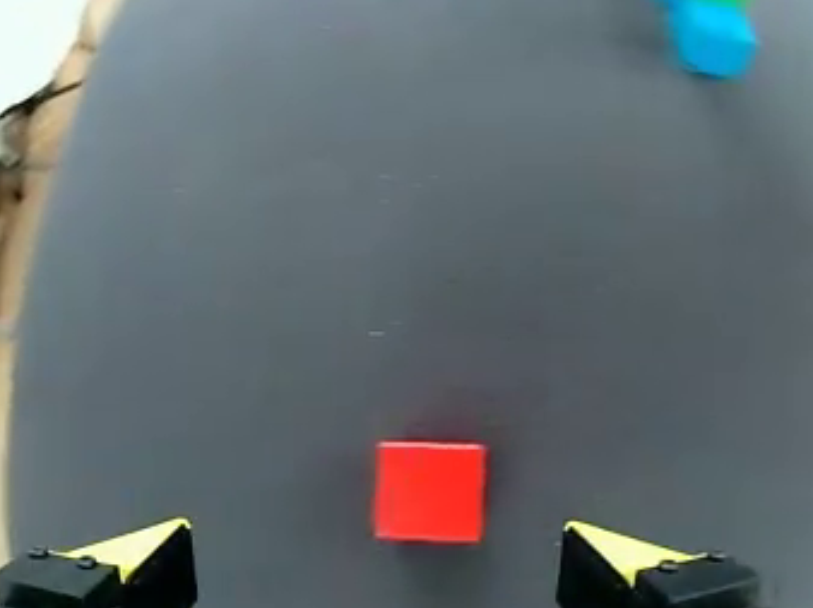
Compared to 6.4 cm, is the red cube wider? Return a boolean.
=> false
how far away is the red cube from the camera in this shot
=> approx. 14.9 cm
